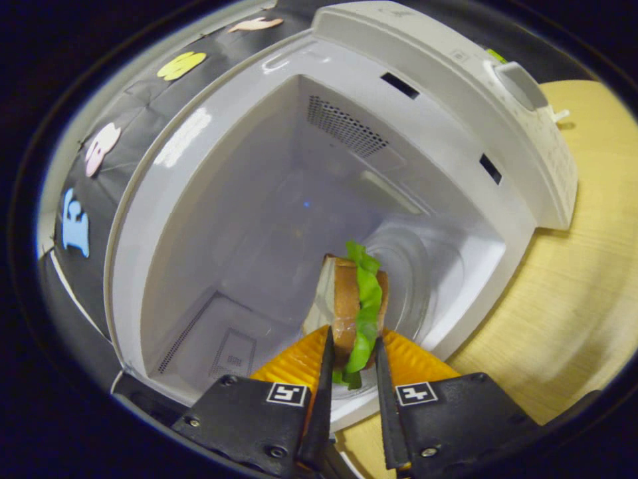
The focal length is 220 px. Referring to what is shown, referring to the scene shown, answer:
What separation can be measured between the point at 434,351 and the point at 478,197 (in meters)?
0.12

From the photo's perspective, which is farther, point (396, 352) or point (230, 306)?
point (230, 306)

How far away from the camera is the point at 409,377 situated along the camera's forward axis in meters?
0.07

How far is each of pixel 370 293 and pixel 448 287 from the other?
0.07 meters

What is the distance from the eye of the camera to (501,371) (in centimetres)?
8.0

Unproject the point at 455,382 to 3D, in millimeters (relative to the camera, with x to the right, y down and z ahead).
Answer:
(51, 65, 52)

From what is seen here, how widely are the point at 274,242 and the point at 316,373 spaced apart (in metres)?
0.29

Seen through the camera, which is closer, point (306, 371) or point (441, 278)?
point (306, 371)

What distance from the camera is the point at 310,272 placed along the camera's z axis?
0.36 metres

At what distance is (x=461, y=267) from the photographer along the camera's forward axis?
13.8 cm

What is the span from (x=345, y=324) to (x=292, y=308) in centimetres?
26.8

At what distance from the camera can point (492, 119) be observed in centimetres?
11.0

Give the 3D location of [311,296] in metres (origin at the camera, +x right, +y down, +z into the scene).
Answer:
(-0.015, 0.114, 0.366)

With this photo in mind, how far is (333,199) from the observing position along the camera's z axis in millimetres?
341

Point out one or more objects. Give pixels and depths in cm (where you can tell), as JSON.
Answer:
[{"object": "glass turntable", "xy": [412, 279]}, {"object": "worktop", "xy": [591, 279]}, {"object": "microwave oven", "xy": [345, 165]}, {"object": "food", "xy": [356, 313], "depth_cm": 11.7}]

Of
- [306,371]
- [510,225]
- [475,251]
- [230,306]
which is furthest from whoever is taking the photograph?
[230,306]

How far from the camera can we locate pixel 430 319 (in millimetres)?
135

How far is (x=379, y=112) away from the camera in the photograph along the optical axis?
0.09m
